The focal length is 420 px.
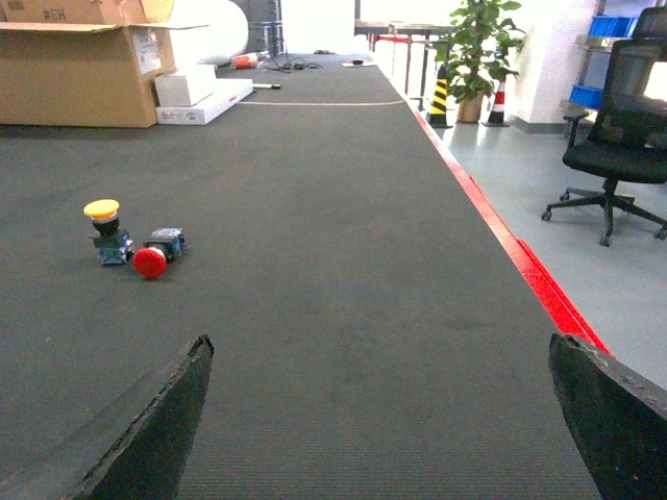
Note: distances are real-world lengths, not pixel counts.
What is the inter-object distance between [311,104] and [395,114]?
30.9cm

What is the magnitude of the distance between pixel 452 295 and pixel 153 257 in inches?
14.22

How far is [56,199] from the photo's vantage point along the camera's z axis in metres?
0.737

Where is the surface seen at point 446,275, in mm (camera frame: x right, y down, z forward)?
(137, 22, 540)

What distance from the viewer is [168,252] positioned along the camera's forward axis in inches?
21.46

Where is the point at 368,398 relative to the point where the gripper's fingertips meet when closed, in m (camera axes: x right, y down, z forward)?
(0.016, 0.100, 0.265)

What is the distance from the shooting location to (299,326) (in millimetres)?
445

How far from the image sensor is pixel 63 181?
2.672 feet

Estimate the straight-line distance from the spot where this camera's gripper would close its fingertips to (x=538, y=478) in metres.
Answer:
0.287

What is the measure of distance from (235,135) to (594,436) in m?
1.127

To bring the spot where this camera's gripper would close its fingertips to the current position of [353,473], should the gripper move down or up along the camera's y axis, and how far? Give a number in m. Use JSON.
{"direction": "down", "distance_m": 0.137}

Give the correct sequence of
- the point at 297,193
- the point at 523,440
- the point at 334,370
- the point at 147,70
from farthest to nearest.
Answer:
1. the point at 147,70
2. the point at 297,193
3. the point at 334,370
4. the point at 523,440

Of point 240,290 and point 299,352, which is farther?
point 240,290

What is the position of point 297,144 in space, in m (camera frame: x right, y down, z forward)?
(-0.106, -0.285, 1.042)

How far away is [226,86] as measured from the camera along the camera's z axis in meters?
1.453

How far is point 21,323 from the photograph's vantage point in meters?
0.444

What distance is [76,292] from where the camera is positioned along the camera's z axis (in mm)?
493

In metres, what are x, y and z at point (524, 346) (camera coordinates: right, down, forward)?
(0.188, 0.090, 0.425)

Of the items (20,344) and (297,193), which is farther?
(297,193)

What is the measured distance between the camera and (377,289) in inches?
20.08

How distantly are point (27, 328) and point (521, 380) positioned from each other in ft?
1.640

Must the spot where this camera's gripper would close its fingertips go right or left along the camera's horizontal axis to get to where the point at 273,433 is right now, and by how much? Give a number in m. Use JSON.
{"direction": "left", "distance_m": 0.062}

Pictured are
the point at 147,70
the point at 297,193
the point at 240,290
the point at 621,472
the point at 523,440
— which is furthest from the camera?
the point at 147,70

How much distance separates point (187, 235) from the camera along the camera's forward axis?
61.7 centimetres

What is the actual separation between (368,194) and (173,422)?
717 millimetres

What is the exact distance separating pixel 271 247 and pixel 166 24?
874 mm

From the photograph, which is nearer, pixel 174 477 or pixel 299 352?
pixel 174 477
